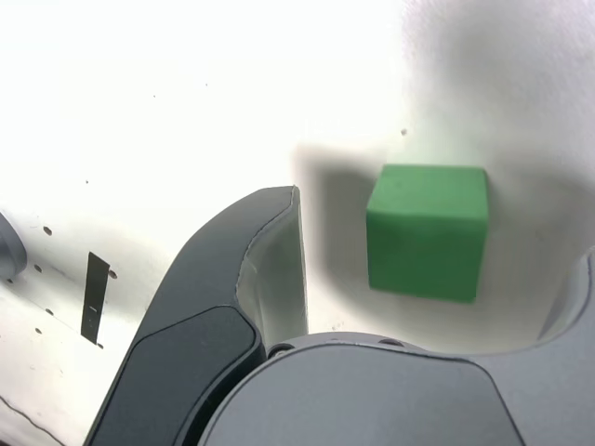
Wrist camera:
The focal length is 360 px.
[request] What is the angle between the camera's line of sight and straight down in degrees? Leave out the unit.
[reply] 39
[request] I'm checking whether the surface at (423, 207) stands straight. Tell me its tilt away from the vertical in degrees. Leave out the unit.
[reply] 3
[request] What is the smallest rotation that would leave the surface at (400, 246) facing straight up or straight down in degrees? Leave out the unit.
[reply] 2
